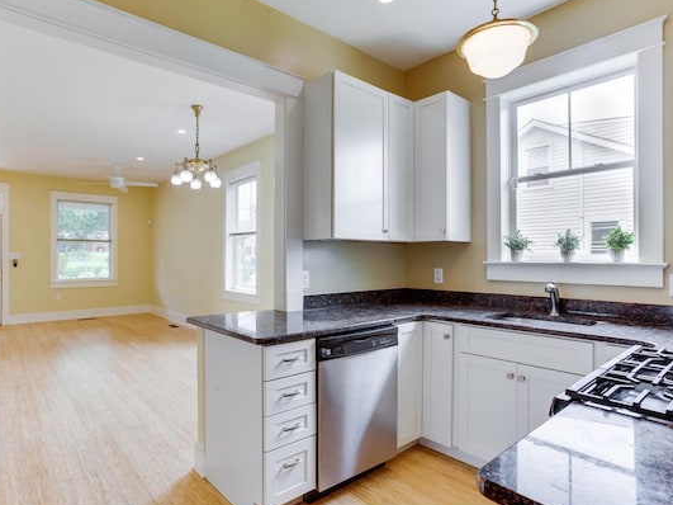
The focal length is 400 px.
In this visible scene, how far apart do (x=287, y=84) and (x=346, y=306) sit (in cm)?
163

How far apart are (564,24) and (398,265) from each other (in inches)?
80.3

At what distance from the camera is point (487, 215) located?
119 inches

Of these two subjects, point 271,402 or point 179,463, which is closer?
point 271,402

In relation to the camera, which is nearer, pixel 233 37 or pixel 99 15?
pixel 99 15

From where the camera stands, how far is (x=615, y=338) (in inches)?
76.1

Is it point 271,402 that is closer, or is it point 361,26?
point 271,402

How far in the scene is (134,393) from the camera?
360cm

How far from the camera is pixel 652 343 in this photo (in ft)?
6.05

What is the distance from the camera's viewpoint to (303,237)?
8.74 feet

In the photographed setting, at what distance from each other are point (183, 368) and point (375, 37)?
3825 mm

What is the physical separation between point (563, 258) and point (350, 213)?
55.2 inches

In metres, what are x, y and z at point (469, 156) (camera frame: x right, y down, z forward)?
(1.02, -0.74, 3.11)

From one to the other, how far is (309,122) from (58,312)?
7232 millimetres

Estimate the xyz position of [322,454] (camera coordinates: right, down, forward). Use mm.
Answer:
(-78, 1048, 2077)

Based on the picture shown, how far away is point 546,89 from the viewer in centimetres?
281

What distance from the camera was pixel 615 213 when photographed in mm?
2563

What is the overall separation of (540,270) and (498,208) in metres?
0.53

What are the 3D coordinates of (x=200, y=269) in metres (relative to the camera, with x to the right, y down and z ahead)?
(-2.26, 0.28, 6.43)

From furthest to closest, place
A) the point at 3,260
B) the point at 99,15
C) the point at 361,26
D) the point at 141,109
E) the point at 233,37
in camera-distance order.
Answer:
the point at 3,260 > the point at 141,109 > the point at 361,26 > the point at 233,37 > the point at 99,15

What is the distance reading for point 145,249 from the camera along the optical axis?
838 centimetres

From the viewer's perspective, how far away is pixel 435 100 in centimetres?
295

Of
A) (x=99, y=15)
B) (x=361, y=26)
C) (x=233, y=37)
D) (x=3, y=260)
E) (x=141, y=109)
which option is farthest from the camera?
(x=3, y=260)
